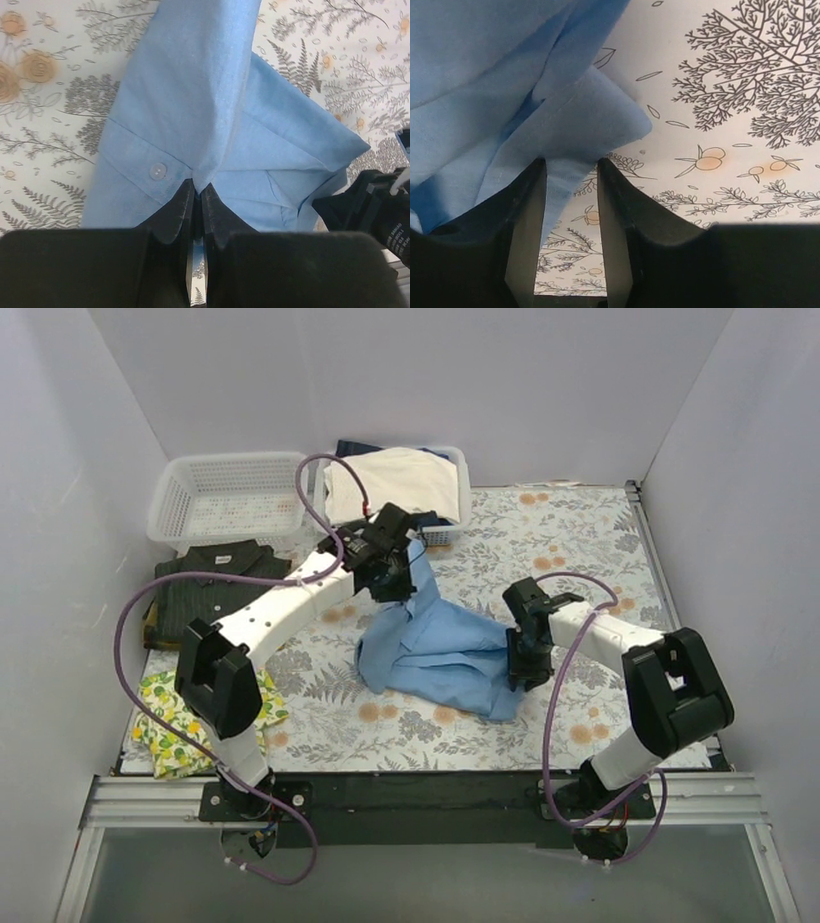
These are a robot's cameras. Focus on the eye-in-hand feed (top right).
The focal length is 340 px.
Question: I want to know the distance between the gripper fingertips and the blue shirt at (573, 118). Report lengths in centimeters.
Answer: about 3.0 centimeters

